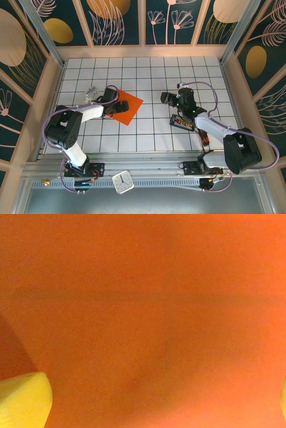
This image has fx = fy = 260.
Depth aside, aligning with the sheet seen at 162,265 needs a move of 0.0 in to the left and 1.4 in up.
Projected onto the approach axis, the distance from the fingertips to the sheet seen at 162,265 comes to 1.3 in.
